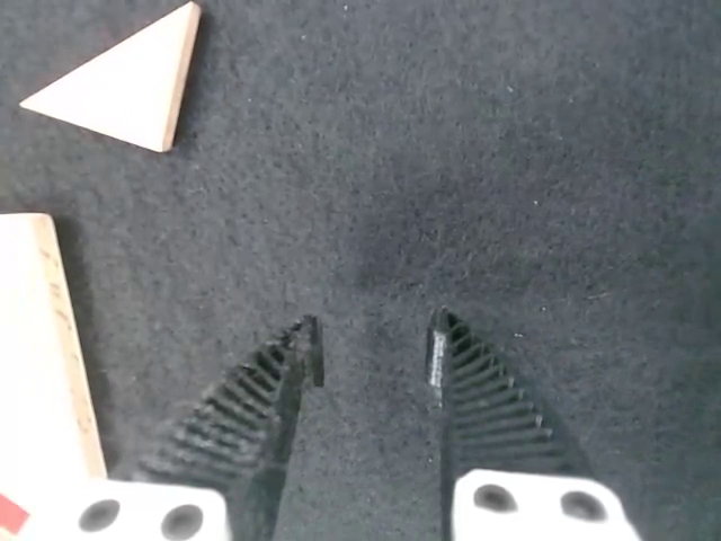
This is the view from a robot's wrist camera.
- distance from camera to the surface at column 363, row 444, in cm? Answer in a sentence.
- The range from the camera to the surface at column 363, row 444 is 14.4 centimetres.
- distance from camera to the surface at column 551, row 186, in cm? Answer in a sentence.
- The range from the camera to the surface at column 551, row 186 is 12.4 centimetres.
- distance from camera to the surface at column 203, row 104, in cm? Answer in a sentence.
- The range from the camera to the surface at column 203, row 104 is 12.5 centimetres.
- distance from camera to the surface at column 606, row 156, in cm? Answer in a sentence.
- The range from the camera to the surface at column 606, row 156 is 12.1 centimetres.
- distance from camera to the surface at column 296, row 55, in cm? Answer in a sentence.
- The range from the camera to the surface at column 296, row 55 is 12.1 centimetres.
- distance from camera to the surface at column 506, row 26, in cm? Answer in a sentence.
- The range from the camera to the surface at column 506, row 26 is 11.6 centimetres.
